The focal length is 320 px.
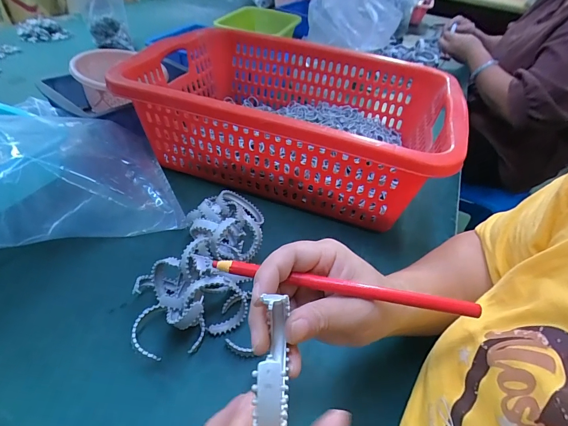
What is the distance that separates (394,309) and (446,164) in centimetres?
19.4

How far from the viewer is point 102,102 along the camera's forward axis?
0.565 meters

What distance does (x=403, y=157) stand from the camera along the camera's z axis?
335 mm

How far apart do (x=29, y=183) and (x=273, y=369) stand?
0.368 metres

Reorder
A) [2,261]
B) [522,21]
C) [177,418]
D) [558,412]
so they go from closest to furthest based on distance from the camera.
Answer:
[558,412] < [177,418] < [2,261] < [522,21]

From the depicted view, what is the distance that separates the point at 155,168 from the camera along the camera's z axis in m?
0.500

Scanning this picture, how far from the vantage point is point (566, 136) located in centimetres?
80.1

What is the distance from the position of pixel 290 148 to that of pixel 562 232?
0.274 m

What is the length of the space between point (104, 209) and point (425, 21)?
1.095 metres

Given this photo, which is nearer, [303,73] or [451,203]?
[451,203]

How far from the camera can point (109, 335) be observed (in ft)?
1.071

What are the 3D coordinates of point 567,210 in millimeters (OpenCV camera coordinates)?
(178, -1, 204)

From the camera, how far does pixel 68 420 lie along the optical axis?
0.270 m

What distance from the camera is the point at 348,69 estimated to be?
54.0cm

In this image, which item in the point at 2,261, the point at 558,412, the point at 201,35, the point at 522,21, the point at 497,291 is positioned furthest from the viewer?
the point at 522,21

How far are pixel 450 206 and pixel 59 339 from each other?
0.528 metres

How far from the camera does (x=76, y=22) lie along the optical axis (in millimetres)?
1035

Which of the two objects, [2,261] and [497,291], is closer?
[497,291]

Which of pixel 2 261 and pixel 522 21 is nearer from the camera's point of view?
pixel 2 261

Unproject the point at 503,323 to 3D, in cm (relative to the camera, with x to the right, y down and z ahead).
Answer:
(13.5, 6.8, 20.0)

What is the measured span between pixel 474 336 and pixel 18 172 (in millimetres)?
446

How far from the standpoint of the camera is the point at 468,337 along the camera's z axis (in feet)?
0.717

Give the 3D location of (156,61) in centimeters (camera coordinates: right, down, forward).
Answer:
(-19.4, -23.0, 49.5)
